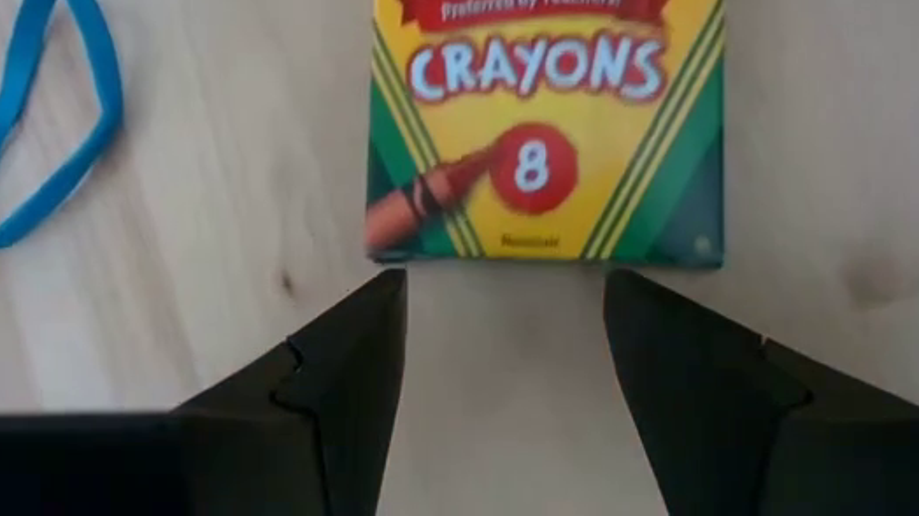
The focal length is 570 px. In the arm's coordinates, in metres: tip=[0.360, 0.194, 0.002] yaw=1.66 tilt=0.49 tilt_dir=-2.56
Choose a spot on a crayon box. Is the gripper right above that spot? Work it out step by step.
Crayon box: at (544, 150)
Going straight down, the gripper lands at: (523, 287)
Error right in the picture: about 0.005 m
Error up in the picture: about 0.028 m
Picture right, in the arm's axes = (cos(yaw), sin(yaw)) = (cos(1.66), sin(1.66)) = (-0.089, 0.996)
Picture up, in the arm's axes = (-sin(yaw), cos(yaw)) = (-0.996, -0.089)
Move = error right * picture right + error up * picture up = 0.005 * (-0.089, 0.996) + 0.028 * (-0.996, -0.089) = (-0.028, 0.002) m
Goal = tip + move = (0.360, 0.194) + (-0.028, 0.002) = (0.332, 0.196) m
Length of the move = sqrt((-0.028)^2 + 0.002^2) = 0.028 m
Lined up (within 0.02 m)? 0.028 >= 0.02, so no
